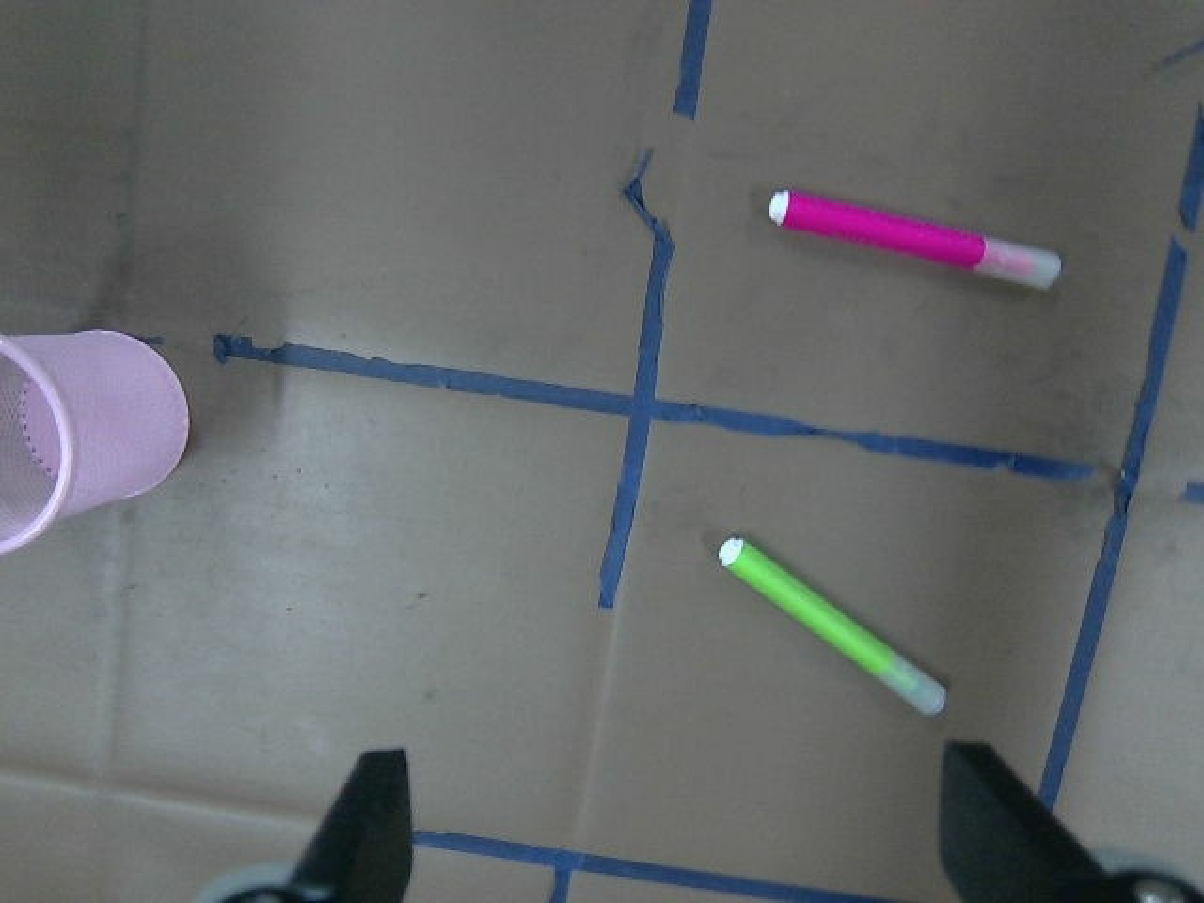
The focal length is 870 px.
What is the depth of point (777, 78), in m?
0.399
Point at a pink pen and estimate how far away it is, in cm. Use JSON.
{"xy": [988, 254], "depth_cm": 39.6}
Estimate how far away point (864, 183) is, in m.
0.405
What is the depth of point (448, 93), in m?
0.402
